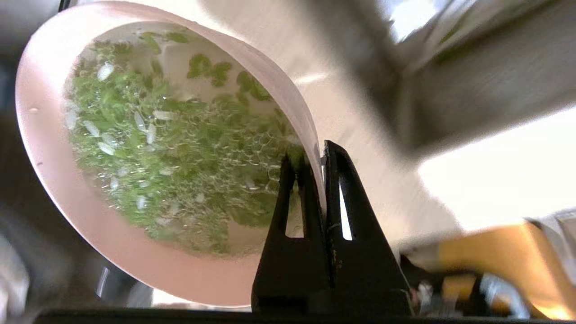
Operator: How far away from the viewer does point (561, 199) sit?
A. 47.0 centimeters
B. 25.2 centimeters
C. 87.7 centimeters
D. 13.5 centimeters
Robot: B
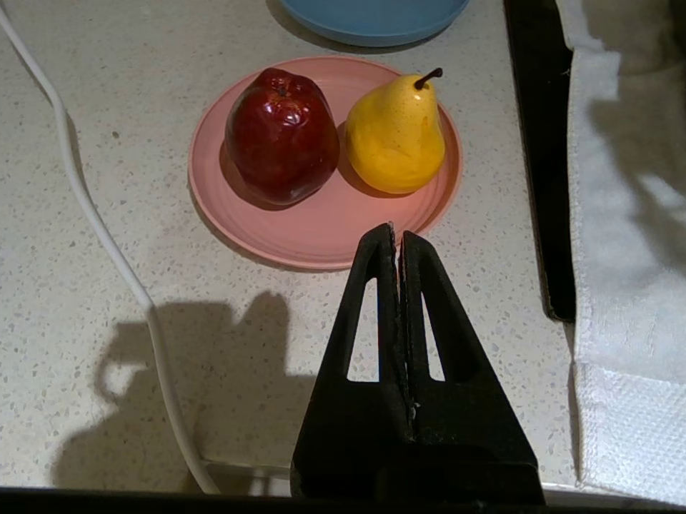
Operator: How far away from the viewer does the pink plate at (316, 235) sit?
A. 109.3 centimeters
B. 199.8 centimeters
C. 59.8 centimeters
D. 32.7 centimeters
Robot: D
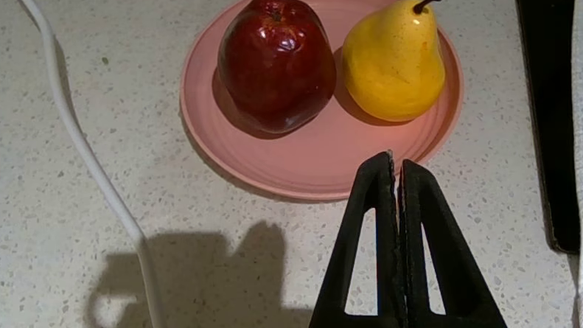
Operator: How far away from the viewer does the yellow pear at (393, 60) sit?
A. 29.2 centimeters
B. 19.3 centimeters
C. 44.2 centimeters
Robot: A
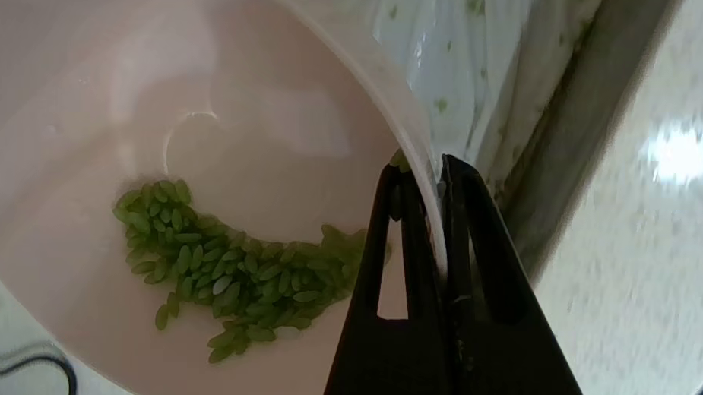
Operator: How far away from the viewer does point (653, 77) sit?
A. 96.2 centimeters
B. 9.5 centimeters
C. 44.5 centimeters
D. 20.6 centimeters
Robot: D
